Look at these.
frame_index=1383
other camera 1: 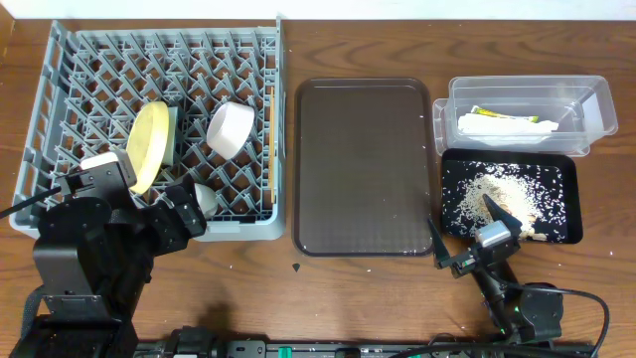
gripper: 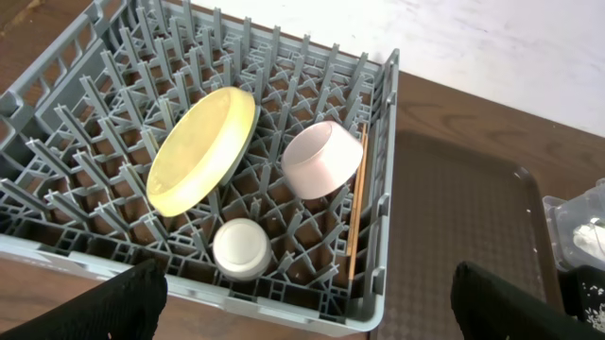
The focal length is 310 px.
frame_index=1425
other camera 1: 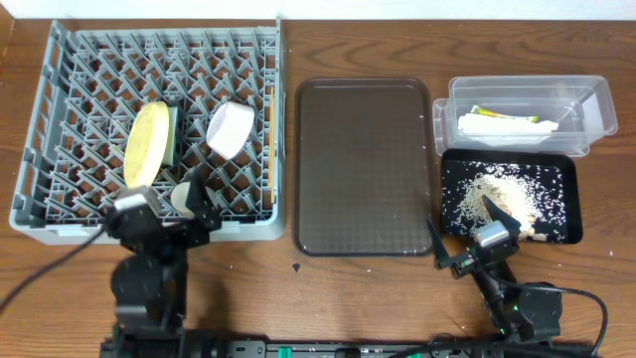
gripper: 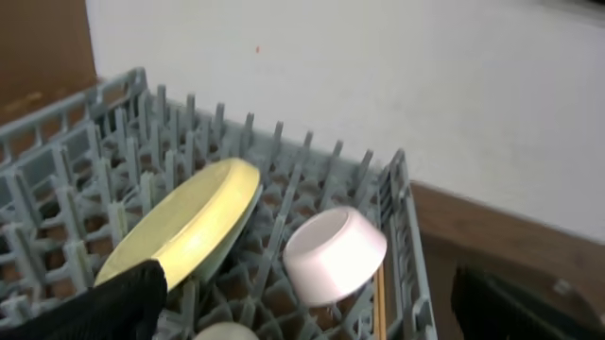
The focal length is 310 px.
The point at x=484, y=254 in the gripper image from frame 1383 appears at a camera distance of forty-nine centimetres.
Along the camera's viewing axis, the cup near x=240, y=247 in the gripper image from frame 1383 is thirty-three centimetres out.
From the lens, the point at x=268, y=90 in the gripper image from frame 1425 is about sixty-one centimetres away.
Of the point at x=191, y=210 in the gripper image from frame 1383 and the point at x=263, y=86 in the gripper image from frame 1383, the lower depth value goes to the point at x=191, y=210 in the gripper image from frame 1383.
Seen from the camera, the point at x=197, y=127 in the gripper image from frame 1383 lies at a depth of thirty-eight centimetres.
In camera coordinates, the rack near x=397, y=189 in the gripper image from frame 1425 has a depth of forty-seven centimetres.
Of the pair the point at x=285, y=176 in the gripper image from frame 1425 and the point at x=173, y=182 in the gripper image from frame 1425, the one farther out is the point at x=285, y=176 in the gripper image from frame 1425.
